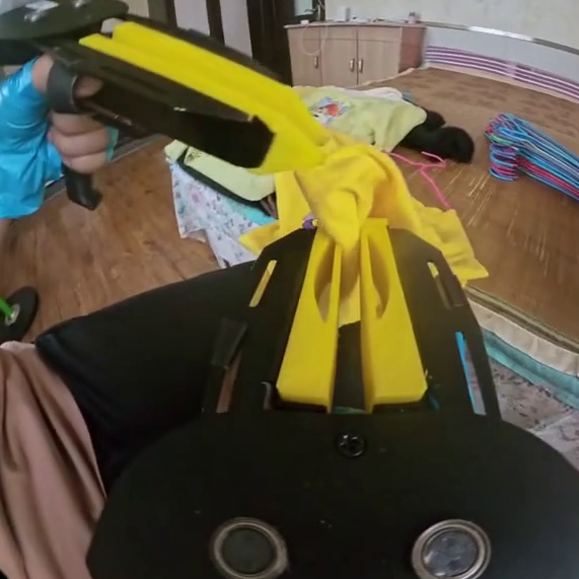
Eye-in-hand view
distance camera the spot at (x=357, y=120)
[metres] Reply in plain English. Measured from the camera, the spot at (x=357, y=120) is 0.694 m away.
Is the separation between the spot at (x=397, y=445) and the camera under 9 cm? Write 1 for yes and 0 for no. 1
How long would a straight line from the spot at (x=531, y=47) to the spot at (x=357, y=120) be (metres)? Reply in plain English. Between the spot at (x=531, y=47) and the spot at (x=357, y=120), the distance is 1.814 m.
